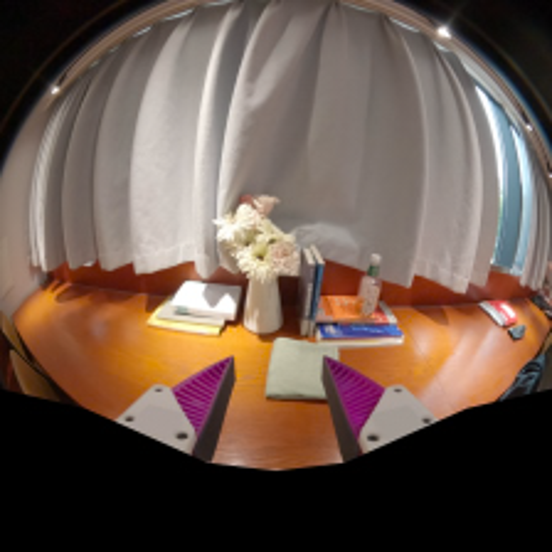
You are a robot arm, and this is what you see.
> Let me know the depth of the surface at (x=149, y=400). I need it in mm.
Its depth is about 79 mm.
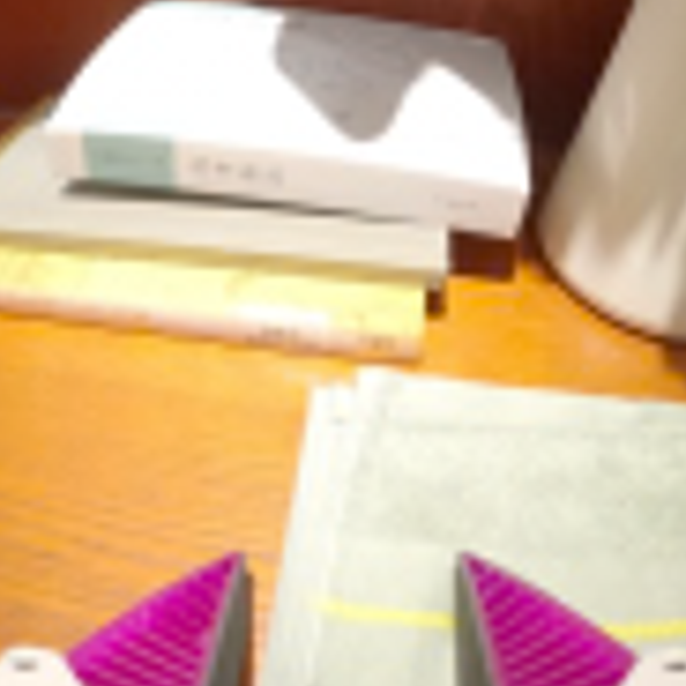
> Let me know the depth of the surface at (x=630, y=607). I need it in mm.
Its depth is about 190 mm.
